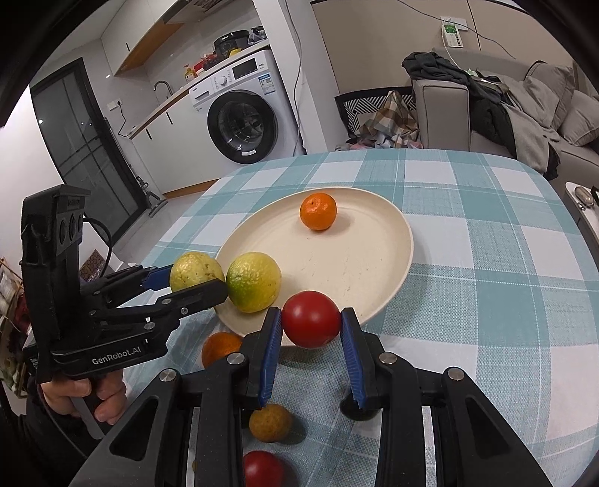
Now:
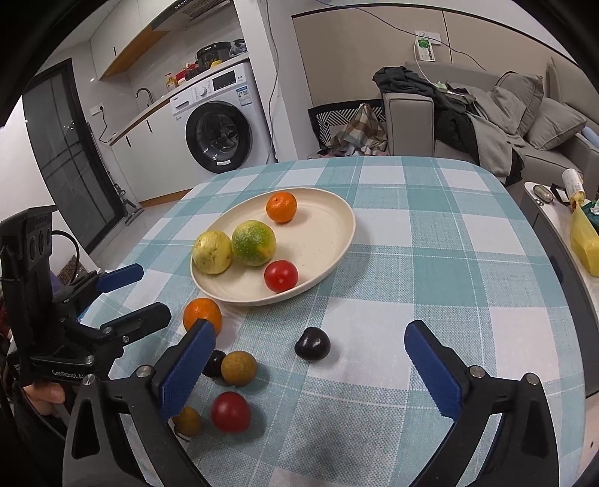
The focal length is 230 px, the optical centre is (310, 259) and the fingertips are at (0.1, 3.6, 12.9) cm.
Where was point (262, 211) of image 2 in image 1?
[295, 214]
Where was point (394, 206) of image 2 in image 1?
[447, 212]
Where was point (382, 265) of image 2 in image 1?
[441, 292]
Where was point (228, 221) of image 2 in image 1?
[256, 224]
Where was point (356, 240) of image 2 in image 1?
[410, 257]
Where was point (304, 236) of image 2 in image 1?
[347, 250]
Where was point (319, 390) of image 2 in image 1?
[364, 450]
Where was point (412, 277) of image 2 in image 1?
[476, 310]
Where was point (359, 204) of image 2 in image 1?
[409, 208]
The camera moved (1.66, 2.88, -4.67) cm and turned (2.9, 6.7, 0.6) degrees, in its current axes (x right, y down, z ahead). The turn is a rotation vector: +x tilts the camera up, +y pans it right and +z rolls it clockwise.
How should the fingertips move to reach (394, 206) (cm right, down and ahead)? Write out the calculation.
Same point in image 1: (447, 212)
Lens distortion: too large to triangulate
Depth: about 28.9 cm
Right of the camera: about 11.2 cm
Down from the camera: about -7.1 cm
From the fingertips = (right, down, depth) - fingertips = (11.2, -7.1, 28.9) - (0.1, 3.6, 12.9) = (11.1, -10.7, 16.0) cm
If I closed now, would that point be between the fingertips? no
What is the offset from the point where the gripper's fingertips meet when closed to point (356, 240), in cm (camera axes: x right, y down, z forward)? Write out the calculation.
Same point in image 1: (410, 257)
Lens distortion: small
Without the rotation = (410, 257) rotated by (-2.9, -6.7, -0.6) degrees = (380, 268)
Disparity in y = 268 - 240 = 28 px
Pixels from centre = 268 - 259 = 9 px
Depth = (focal length * move down - pixels from centre * move ahead) / disparity = (230 * 2.88 - 9 * (-4.67)) / 28 = (662.4 - (-42.03)) / 28 = 704.43 / 28 = 25.2 cm
Right of the camera = (x - centre x) * depth / focal length = (356 - 310) * 25.2 / 230 = 5.0 cm
Down from the camera = (y - centre y) * depth / focal length = (240 - 259) * 25.2 / 230 = -2.1 cm
From the fingertips = (right, down, depth) - fingertips = (5.0, -2.1, 25.2) - (0.1, 3.6, 12.9) = (4.9, -5.7, 12.3) cm
If I closed now, would that point be between the fingertips? no
